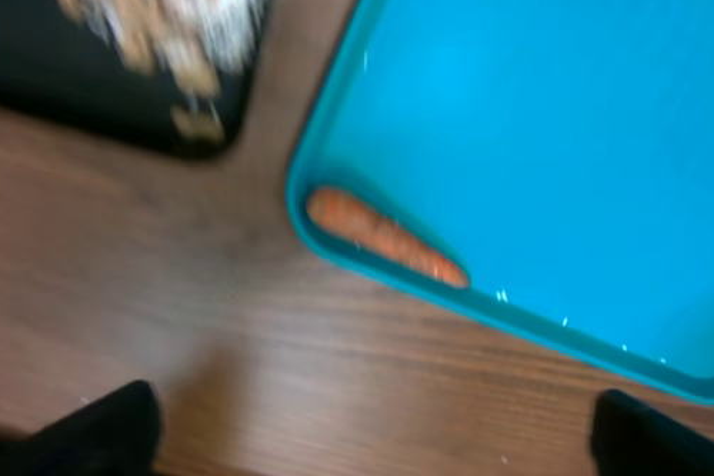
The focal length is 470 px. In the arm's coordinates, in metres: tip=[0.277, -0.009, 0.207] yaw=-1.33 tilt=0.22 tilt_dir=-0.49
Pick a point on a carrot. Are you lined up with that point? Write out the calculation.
Carrot: pixel (339, 212)
Spot straight below the gripper: (329, 208)
Gap right in the image ≈ 0.006 m
Gap up in the image ≈ -0.002 m
Image right, in the arm's axes = (cos(yaw), sin(yaw)) = (cos(-1.33), sin(-1.33)) = (0.238, -0.971)
Image up, in the arm's axes = (-sin(yaw), cos(yaw)) = (0.971, 0.238)
Move = gap right × image right + gap up × image up = 0.006 × (0.238, -0.971) + (-0.002) × (0.971, 0.238) = (-0.001, -0.006) m
Target = tip + move = (0.277, -0.009) + (-0.001, -0.006) = (0.276, -0.015) m
Distance to move = √((-0.001)² + (-0.006)²) = 0.006 m
Lined up (within 0.02 m)? 0.006 < 0.02, so yes
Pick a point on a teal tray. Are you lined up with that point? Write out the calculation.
Teal tray: pixel (580, 126)
Spot straight below the gripper: (329, 208)
Gap right in the image ≈ 0.167 m
Gap up in the image ≈ 0.047 m
Image right, in the arm's axes = (cos(yaw), sin(yaw)) = (cos(-1.33), sin(-1.33)) = (0.238, -0.971)
Image up, in the arm's axes = (-sin(yaw), cos(yaw)) = (0.971, 0.238)
Move = gap right × image right + gap up × image up = 0.167 × (0.238, -0.971) + 0.047 × (0.971, 0.238) = (0.085, -0.151) m
Target = tip + move = (0.277, -0.009) + (0.085, -0.151) = (0.362, -0.160) m
Distance to move = √(0.085² + (-0.151)²) = 0.173 m
Lined up (within 0.02 m)? 0.173 ≥ 0.02, so no
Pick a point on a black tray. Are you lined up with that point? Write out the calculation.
Black tray: pixel (6, 53)
Spot straight below the gripper: (329, 208)
Gap right in the image ≈ -0.172 m
Gap up in the image ≈ 0.084 m
Image right, in the arm's axes = (cos(yaw), sin(yaw)) = (cos(-1.33), sin(-1.33)) = (0.238, -0.971)
Image up, in the arm's axes = (-sin(yaw), cos(yaw)) = (0.971, 0.238)
Move = gap right × image right + gap up × image up = -0.172 × (0.238, -0.971) + 0.084 × (0.971, 0.238) = (0.041, 0.187) m
Target = tip + move = (0.277, -0.009) + (0.041, 0.187) = (0.318, 0.178) m
Distance to move = √(0.041² + 0.187²) = 0.191 m
Lined up (within 0.02 m)? 0.191 ≥ 0.02, so no
